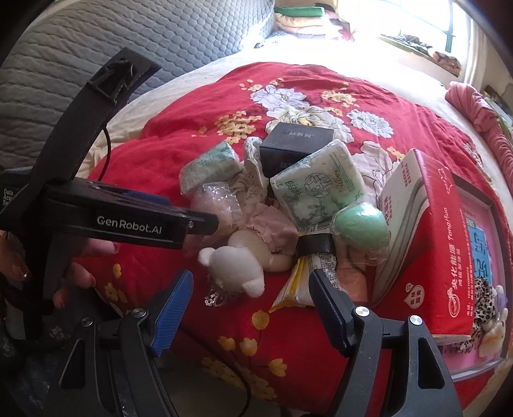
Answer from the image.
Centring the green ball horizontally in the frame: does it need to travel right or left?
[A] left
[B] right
[A] left
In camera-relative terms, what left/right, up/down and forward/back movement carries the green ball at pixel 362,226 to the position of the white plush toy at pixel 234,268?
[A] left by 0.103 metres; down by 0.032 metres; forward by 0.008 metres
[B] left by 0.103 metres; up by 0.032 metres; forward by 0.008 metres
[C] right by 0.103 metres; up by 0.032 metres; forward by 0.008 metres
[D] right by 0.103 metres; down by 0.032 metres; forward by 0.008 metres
[A] left by 0.103 metres; down by 0.032 metres; forward by 0.008 metres
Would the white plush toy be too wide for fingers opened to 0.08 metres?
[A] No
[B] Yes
[A] No
